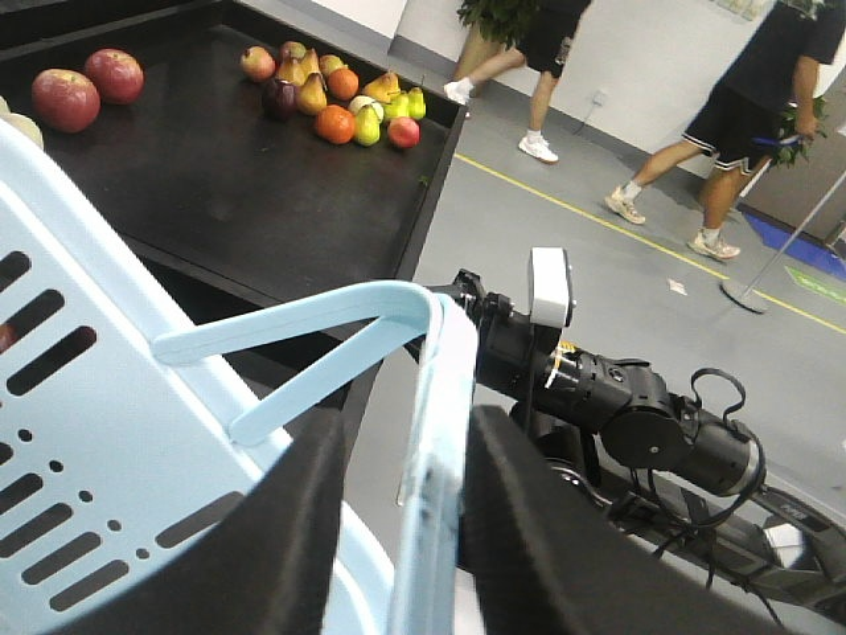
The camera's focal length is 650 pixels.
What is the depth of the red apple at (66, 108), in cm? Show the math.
Physical size: about 9.6 cm
Edge pixels: (66, 69), (66, 131)
Size in the image = 131 - 69 = 62 px
Depth = focal length * physical size / size in the image = 650 * 9.6 / 62 = 100.6 cm
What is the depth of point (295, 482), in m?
0.089
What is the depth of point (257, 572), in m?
0.068
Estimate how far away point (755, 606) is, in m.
0.569
